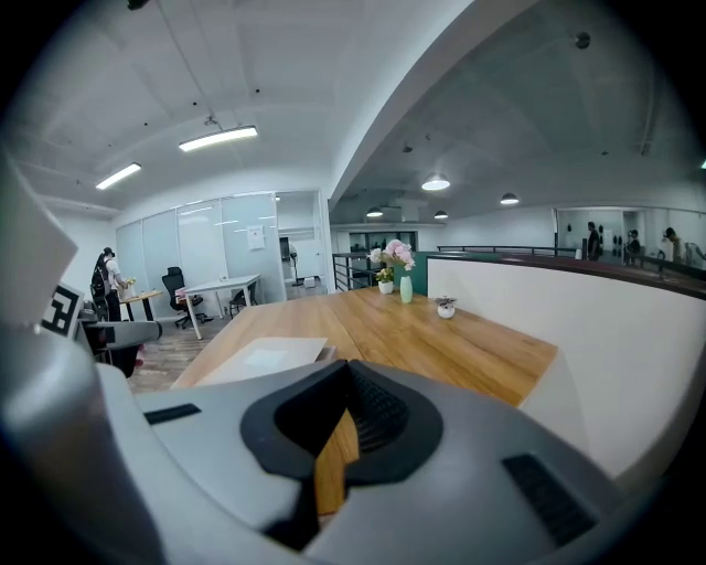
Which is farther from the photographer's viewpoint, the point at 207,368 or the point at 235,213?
the point at 235,213

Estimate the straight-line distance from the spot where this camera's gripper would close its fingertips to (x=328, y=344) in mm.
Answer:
415

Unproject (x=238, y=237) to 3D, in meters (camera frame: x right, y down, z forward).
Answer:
(-2.215, -0.807, 2.887)

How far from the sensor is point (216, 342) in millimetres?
512

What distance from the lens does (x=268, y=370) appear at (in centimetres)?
27.6

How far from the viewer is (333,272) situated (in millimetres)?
3531

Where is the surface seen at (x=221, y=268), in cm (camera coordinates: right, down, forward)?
(-260.1, -19.7, 284.7)

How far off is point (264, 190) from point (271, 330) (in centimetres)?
330.7

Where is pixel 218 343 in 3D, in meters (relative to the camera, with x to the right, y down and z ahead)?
(-0.491, 0.244, 0.502)

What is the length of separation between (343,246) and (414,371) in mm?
5412

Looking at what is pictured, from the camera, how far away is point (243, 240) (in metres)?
2.919

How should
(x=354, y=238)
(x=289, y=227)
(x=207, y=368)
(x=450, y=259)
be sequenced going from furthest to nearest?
1. (x=354, y=238)
2. (x=289, y=227)
3. (x=450, y=259)
4. (x=207, y=368)

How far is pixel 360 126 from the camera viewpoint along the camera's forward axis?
1386 mm

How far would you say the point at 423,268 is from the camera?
841 mm

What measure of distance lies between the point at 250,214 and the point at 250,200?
0.300 m

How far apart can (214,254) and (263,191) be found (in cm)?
159.3

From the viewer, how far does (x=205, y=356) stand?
415mm

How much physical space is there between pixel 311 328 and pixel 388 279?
0.522 metres

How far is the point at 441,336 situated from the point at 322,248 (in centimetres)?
334.6

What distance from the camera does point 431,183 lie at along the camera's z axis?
258.2 centimetres

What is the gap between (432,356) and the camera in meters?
0.372

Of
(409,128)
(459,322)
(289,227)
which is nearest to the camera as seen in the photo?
(459,322)

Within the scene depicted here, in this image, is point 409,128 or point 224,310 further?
point 224,310

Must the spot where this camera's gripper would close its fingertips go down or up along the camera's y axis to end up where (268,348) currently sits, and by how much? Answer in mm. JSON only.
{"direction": "down", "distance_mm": 115}

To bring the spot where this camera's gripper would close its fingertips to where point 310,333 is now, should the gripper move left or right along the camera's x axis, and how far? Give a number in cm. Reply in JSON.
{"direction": "left", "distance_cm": 13.7}

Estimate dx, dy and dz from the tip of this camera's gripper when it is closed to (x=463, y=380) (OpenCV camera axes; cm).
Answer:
(24.5, 16.1, 17.1)

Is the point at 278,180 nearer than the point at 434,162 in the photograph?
Yes
